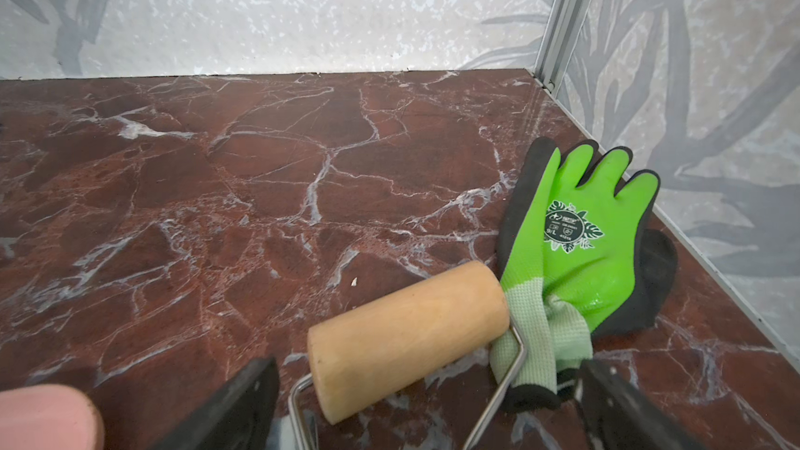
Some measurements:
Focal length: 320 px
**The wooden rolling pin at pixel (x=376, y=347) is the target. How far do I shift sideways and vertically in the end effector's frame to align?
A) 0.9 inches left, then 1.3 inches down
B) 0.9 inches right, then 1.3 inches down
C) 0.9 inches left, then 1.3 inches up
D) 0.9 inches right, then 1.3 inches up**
A

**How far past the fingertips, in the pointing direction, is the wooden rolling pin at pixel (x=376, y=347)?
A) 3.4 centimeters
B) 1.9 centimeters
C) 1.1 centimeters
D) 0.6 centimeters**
A

